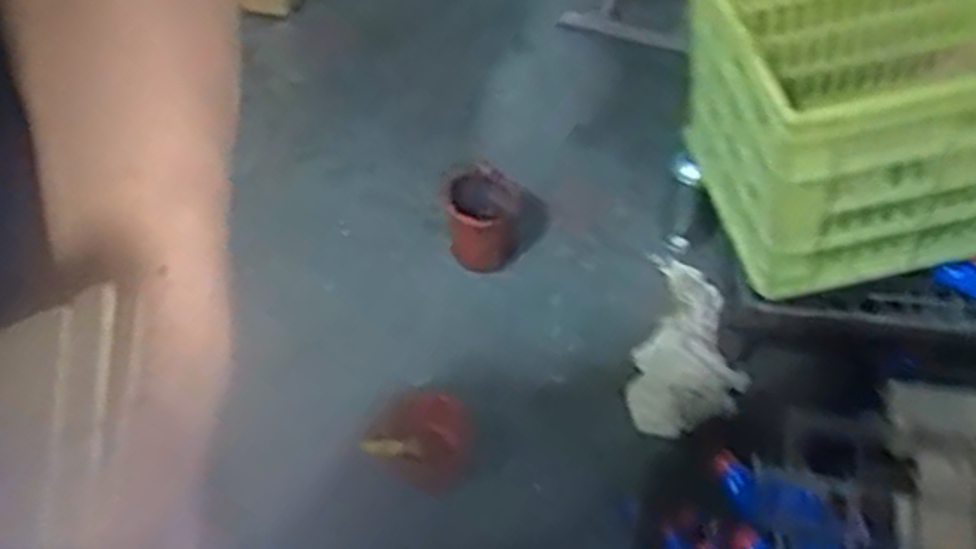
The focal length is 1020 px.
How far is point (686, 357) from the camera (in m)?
1.432
